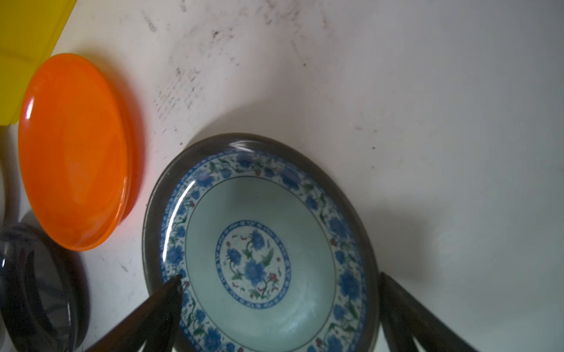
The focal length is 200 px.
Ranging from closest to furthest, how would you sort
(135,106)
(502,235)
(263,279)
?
1. (502,235)
2. (263,279)
3. (135,106)

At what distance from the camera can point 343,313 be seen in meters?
0.103

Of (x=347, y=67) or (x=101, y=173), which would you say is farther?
(x=101, y=173)

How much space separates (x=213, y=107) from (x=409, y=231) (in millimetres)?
133

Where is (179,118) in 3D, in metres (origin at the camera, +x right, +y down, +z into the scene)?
(-0.073, -0.036, 0.143)

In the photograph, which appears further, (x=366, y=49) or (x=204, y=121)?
(x=204, y=121)

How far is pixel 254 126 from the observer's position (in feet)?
0.402

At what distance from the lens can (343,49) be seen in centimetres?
10.2

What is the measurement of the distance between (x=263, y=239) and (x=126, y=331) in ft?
0.229

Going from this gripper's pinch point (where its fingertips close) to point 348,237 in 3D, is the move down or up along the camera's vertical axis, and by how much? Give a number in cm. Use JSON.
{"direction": "up", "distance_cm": 2.0}

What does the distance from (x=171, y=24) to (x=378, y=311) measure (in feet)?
0.676

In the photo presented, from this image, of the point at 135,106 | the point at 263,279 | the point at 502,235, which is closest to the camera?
the point at 502,235

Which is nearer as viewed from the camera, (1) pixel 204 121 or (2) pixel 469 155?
(2) pixel 469 155

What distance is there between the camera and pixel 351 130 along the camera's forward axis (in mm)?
104

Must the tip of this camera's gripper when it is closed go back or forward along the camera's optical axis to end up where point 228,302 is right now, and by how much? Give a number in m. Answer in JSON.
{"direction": "forward", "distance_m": 0.038}

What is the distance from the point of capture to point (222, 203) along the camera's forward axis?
126mm

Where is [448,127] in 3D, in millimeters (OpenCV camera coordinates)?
(76, -19, 90)

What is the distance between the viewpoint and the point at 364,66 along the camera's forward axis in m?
0.099

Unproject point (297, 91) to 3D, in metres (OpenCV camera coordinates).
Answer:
(0.009, -0.043, 0.112)

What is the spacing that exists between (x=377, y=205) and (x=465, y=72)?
0.067 meters

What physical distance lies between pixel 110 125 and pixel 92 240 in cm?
9.1

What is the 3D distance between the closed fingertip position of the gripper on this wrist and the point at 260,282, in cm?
3.3

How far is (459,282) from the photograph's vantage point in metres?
0.093

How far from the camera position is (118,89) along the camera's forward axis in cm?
16.3

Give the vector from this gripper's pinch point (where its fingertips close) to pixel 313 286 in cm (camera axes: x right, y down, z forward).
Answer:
(1.9, 0.9, 1.7)

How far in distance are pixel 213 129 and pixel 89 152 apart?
13.5 cm

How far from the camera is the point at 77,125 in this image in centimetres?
18.0
